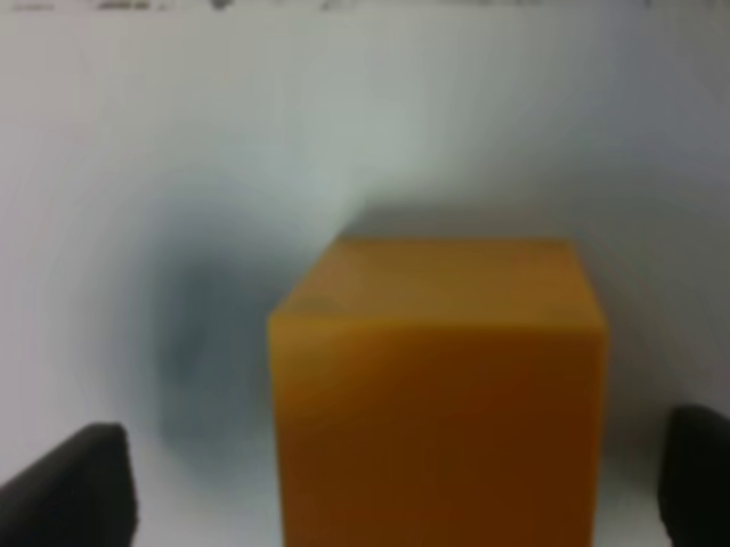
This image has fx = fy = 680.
less depth (the loose orange cube at x=438, y=386 vs the spot at x=39, y=148) = loose orange cube at x=438, y=386
the spot at x=269, y=491/the spot at x=307, y=489 farther from lens = spot at x=269, y=491
the spot at x=370, y=182 compared to the spot at x=370, y=352, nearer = spot at x=370, y=352
